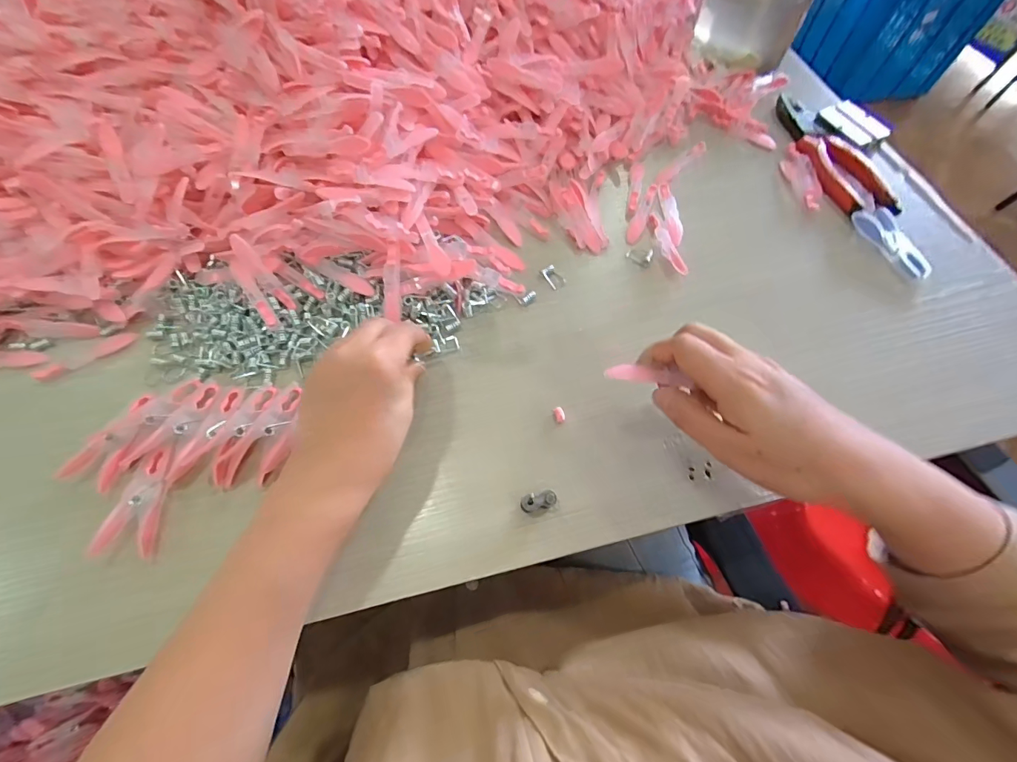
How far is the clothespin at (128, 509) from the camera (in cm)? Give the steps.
Edge pixels: (164, 450), (144, 558)
Real size: about 7.6 cm
Apparent size = sqrt((164 - 144)^2 + (558 - 450)^2) = 110 px
Focal length: about 430 px
Distance from the camera = focal length * real size / apparent size = 430 * 7.6 / 110 = 29.7 cm
